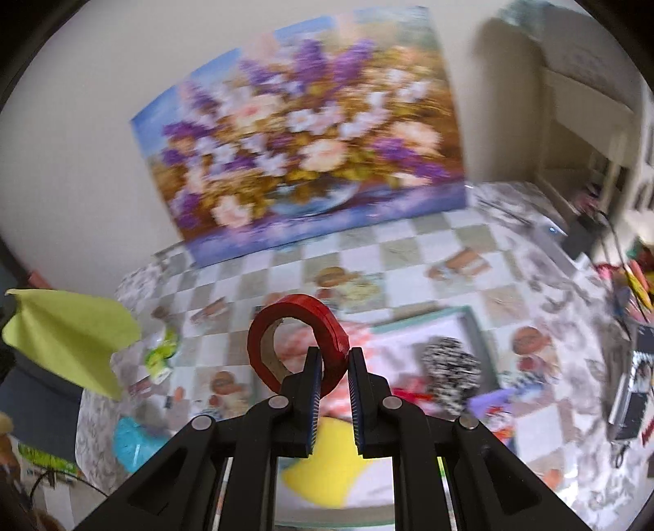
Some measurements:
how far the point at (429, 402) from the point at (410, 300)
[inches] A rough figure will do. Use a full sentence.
Taking depth into account, the point at (429, 402) and the point at (410, 300) are 6 inches apart.

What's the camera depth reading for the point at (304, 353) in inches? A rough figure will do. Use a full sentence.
The camera is separated from the point at (304, 353) by 12 inches.

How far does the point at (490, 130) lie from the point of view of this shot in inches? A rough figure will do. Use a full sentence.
The z-distance from the camera to the point at (490, 130) is 14 inches.

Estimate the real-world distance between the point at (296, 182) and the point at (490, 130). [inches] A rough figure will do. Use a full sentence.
distance from the point at (296, 182) to the point at (490, 130) is roughly 16 inches

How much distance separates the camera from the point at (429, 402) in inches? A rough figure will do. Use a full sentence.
The distance between the lens and the point at (429, 402) is 9 inches.

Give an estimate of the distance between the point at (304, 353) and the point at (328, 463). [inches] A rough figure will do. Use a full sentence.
The direct distance between the point at (304, 353) and the point at (328, 463) works out to 6 inches.

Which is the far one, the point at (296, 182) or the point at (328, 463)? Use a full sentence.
For the point at (296, 182) versus the point at (328, 463), the deeper object is the point at (296, 182).

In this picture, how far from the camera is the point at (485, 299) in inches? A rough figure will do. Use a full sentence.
The depth of the point at (485, 299) is 12 inches.

